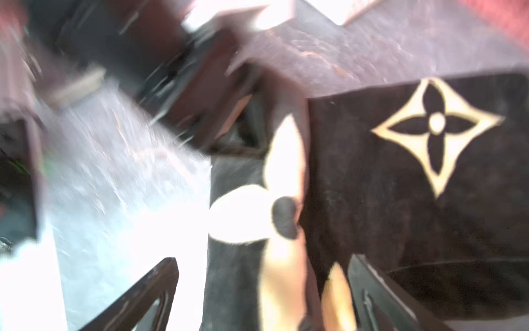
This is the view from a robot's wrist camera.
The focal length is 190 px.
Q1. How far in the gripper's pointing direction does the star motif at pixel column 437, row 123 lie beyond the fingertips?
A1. approximately 16.7 cm

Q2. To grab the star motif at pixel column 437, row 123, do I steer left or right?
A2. right

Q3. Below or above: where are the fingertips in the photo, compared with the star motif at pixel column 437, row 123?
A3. below

